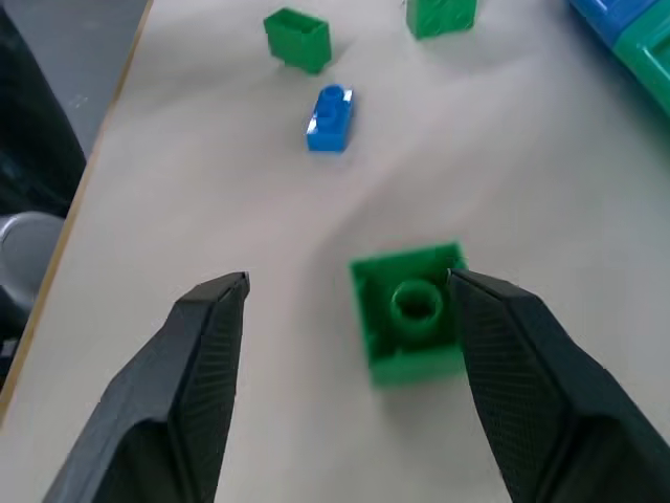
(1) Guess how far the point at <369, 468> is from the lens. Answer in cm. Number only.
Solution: 10.5
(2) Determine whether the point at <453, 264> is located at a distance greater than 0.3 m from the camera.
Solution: No
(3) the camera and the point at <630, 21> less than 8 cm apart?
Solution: No
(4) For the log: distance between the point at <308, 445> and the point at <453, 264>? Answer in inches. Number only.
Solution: 2.5
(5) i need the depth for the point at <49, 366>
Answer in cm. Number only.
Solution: 13.9
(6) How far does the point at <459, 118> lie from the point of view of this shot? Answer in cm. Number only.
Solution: 18.1
